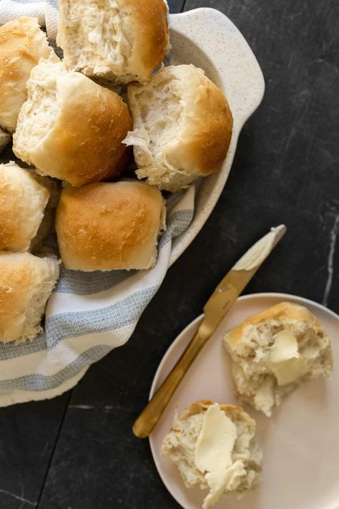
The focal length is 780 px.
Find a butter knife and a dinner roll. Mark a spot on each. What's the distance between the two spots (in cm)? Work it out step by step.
Butter knife: at (209, 325), depth ≈ 54.0 cm
Dinner roll: at (71, 127), depth ≈ 44.9 cm
Difference in the image plane ≈ 14.7 cm
Depth difference = 54.0 - 44.9 = 9.1 cm
Distance = √(difference in the image plane² + depth difference²) = √(14.7² + 9.1²) = 17.3 cm
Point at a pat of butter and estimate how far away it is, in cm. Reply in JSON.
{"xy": [286, 359], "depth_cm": 52.1}
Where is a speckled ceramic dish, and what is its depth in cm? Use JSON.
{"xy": [226, 73], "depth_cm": 50.5}
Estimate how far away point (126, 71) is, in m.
0.456
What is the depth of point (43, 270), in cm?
48.1
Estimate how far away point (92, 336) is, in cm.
49.7
